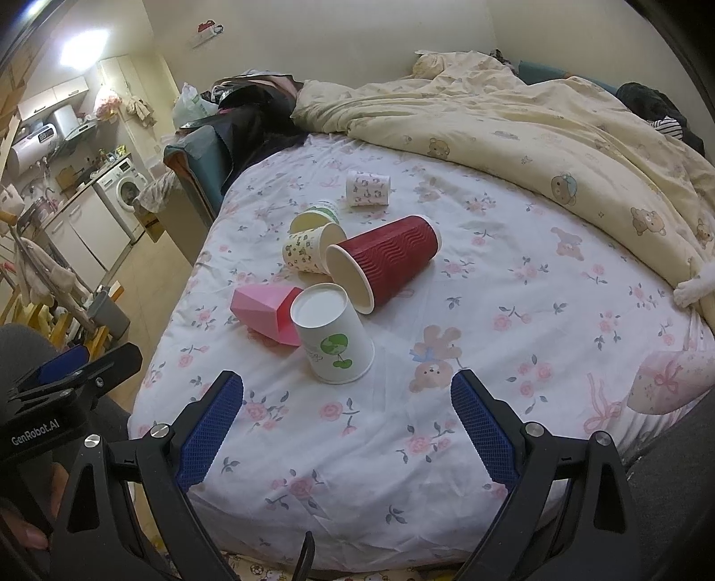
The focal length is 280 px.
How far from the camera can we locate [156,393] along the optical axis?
0.27m

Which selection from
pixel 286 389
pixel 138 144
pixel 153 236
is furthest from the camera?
pixel 138 144

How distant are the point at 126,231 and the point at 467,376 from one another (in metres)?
3.04

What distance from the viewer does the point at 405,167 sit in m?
0.56

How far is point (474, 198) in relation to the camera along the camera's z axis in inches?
16.03

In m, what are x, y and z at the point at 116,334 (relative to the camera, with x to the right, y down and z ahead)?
(-1.334, 0.213, 1.177)

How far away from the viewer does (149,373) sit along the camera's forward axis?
0.965ft

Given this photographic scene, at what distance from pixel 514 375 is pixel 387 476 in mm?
147

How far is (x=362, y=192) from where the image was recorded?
1.465 feet

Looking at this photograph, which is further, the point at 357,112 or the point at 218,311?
the point at 357,112

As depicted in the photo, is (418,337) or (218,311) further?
(218,311)

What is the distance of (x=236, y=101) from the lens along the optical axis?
37.31 inches

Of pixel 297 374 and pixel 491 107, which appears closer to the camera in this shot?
pixel 297 374

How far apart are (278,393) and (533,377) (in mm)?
258

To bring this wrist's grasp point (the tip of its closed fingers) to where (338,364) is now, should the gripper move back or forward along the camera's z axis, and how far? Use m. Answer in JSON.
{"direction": "forward", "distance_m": 0.121}

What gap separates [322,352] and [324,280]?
0.492 feet

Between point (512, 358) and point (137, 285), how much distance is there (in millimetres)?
2130

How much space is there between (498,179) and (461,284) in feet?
0.91

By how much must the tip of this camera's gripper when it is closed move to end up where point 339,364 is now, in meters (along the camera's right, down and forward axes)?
(-0.008, 0.026, 0.121)

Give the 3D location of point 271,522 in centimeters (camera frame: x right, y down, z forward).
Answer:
(-6.6, 19.8, 17.5)

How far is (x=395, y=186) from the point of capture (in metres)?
0.51

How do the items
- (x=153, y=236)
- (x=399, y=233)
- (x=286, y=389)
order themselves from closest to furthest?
(x=286, y=389) → (x=399, y=233) → (x=153, y=236)

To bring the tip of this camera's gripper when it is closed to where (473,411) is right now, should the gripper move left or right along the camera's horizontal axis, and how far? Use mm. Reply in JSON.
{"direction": "right", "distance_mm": 47}

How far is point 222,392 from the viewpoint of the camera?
0.09 meters

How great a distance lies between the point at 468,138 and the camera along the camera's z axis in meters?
0.44

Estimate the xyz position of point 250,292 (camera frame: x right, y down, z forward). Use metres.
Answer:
(-0.113, -0.006, 0.312)

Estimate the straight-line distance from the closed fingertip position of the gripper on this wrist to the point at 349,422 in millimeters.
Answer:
131
